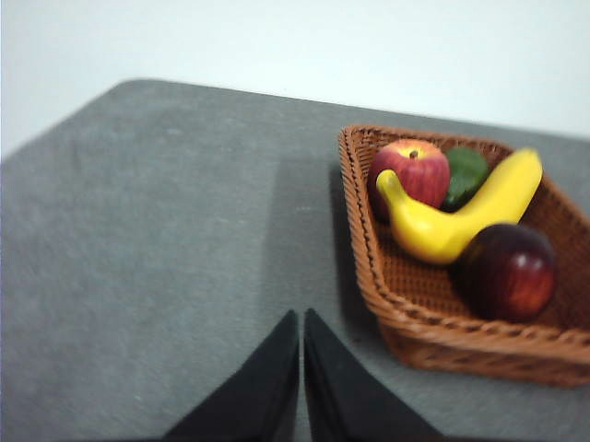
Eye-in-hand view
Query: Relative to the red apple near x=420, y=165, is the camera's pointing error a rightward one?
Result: No
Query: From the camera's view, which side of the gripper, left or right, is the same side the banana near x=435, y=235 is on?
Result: Right
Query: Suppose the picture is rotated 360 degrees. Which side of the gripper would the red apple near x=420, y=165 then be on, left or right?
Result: Right
